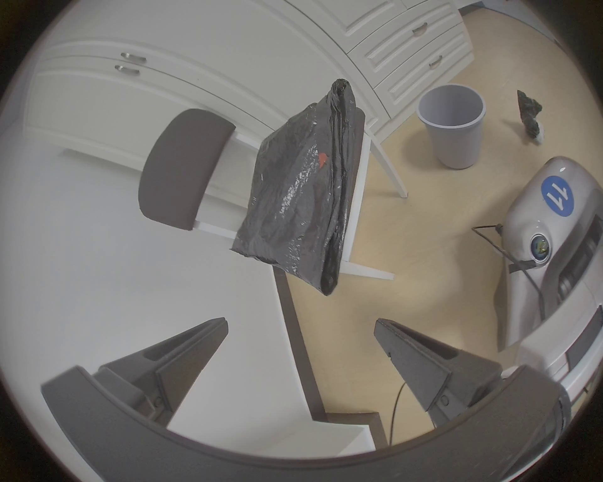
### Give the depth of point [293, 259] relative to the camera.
The camera is 0.261 meters from point [293, 259].

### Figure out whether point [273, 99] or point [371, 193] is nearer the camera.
I'd say point [273, 99].

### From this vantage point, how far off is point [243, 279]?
The camera is 0.797 meters from point [243, 279].

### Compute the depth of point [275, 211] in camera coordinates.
Around 0.311 meters.

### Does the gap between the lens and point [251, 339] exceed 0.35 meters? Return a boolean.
True

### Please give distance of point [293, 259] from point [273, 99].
Straight line: 0.569 meters.

